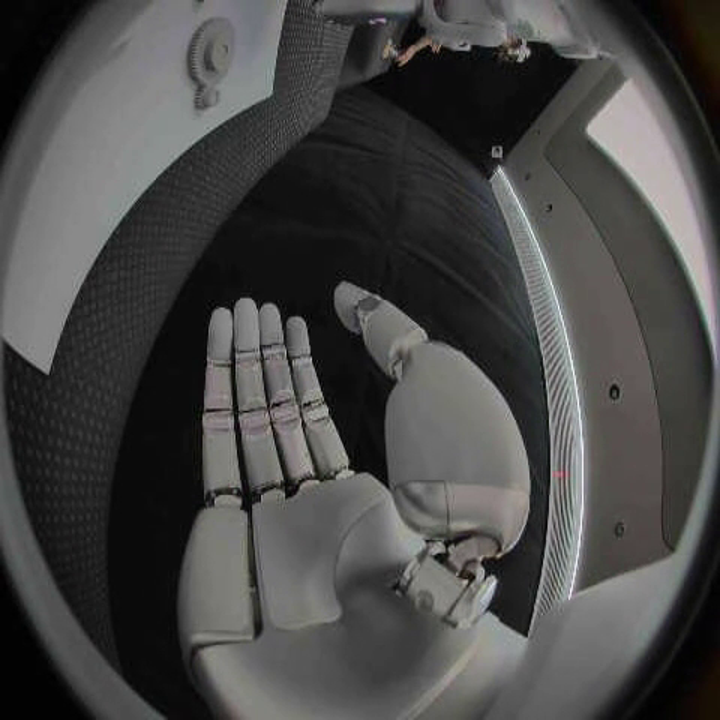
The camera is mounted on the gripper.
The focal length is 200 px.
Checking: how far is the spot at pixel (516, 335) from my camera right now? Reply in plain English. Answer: The spot at pixel (516, 335) sits 1051 millimeters from the camera.
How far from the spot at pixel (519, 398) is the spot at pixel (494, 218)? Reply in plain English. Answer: The 3D distance between the spot at pixel (494, 218) and the spot at pixel (519, 398) comes to 1406 millimeters.
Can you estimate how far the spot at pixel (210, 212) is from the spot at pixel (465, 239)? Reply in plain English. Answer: Between the spot at pixel (465, 239) and the spot at pixel (210, 212), the distance is 1355 millimeters.
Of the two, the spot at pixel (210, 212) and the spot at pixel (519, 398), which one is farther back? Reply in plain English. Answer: Of the spot at pixel (210, 212) and the spot at pixel (519, 398), the more remote from the camera is the spot at pixel (519, 398).
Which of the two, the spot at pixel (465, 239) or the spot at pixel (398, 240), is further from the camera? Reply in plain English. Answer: Comparing the spot at pixel (465, 239) with the spot at pixel (398, 240), the object at greater depth is the spot at pixel (465, 239).
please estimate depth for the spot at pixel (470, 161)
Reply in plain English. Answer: From the viewpoint of this photo, the spot at pixel (470, 161) is 1796 millimeters away.
